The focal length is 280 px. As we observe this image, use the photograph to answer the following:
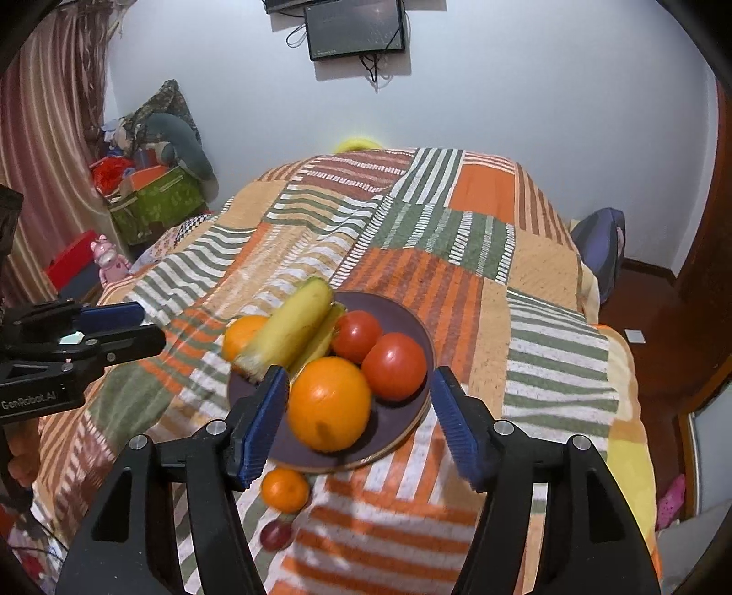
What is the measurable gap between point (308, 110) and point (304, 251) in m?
1.054

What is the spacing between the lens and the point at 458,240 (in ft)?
1.179

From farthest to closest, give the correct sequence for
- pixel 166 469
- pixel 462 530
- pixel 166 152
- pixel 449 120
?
pixel 166 152, pixel 449 120, pixel 462 530, pixel 166 469

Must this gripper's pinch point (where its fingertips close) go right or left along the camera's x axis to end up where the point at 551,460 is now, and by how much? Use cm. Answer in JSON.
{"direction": "right", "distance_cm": 5.4}

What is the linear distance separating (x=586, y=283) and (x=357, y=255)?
0.359 m

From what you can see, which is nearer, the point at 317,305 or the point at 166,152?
the point at 317,305

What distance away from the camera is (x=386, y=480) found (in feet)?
0.566

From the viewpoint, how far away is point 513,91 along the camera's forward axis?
0.785 metres

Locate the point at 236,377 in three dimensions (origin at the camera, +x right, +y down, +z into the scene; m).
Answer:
(-0.117, 0.071, 0.251)

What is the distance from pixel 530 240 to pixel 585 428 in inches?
11.37

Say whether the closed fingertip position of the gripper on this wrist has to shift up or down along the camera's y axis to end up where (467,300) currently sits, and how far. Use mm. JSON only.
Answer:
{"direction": "up", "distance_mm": 40}

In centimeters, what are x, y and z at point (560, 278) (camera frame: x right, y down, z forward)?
(29.3, -3.7, 33.3)

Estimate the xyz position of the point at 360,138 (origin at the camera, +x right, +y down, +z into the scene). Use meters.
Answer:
(0.012, -0.741, 1.117)

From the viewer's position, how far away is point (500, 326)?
259mm

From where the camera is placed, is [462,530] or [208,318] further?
[208,318]

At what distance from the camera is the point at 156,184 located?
108.9 cm

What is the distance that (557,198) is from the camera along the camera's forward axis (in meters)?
1.048

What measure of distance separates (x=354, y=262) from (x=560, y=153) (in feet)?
4.017

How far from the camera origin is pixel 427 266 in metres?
0.346

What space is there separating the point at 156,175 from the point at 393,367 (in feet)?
5.140

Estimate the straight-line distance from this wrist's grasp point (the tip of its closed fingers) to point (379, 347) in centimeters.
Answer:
7.8

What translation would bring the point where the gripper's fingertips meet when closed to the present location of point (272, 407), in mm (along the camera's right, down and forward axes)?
(-31, 0, -37)

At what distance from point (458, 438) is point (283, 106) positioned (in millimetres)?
1428

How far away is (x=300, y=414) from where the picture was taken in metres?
0.170

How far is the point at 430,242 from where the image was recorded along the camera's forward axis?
35.7 centimetres

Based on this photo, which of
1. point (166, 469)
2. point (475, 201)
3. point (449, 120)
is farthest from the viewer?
point (449, 120)
